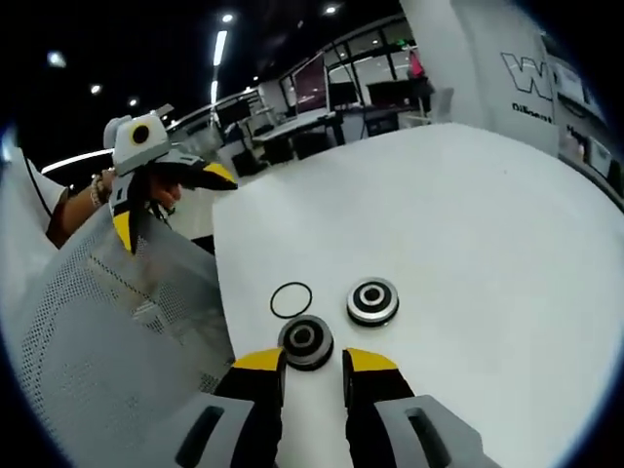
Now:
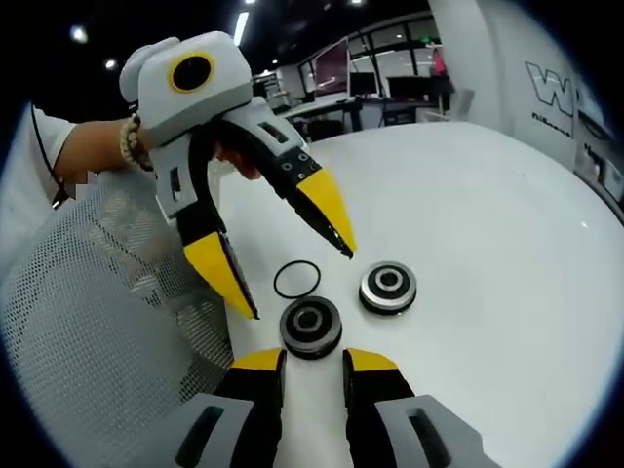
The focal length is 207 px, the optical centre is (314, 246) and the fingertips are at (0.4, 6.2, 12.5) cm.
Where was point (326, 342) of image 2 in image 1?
[320, 355]
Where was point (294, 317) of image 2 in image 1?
[290, 335]
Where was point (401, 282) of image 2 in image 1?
[383, 296]
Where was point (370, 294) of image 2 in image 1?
[356, 310]
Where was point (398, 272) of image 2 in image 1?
[380, 287]
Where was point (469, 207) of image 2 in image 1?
[449, 213]
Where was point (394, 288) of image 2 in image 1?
[377, 302]
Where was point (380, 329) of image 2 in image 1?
[369, 339]
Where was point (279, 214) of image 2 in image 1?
[268, 237]
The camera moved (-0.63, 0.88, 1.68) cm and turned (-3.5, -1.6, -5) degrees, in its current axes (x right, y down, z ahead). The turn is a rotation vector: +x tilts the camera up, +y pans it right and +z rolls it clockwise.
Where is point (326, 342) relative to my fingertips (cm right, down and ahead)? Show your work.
In image 1: (320, 355)
Lens distortion: too large to triangulate
Depth ≈ 11.6 cm
Right of the camera ≈ 0.7 cm
Down from the camera ≈ 5.9 cm
Offset = (right, down, depth) − fingertips = (0.7, 5.9, 11.6) − (0.4, 6.2, 12.5) = (0.3, -0.3, -0.9) cm
If I closed now, would that point be between the fingertips? yes
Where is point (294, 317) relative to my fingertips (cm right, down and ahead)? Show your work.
In image 1: (290, 335)
Lens distortion: small
Corrected for the turn = (290, 335) rotated by (3.5, 1.6, 5) degrees = (289, 318)
Shift in x = 289 − 294 = -5 px, too small to triangulate
Depth ≈ 13.1 cm
Right of the camera ≈ -1.3 cm
Down from the camera ≈ 4.7 cm
Offset = (right, down, depth) − fingertips = (-1.3, 4.7, 13.1) − (0.4, 6.2, 12.5) = (-1.7, -1.5, 0.6) cm
If I closed now, would that point be between the fingertips? maybe
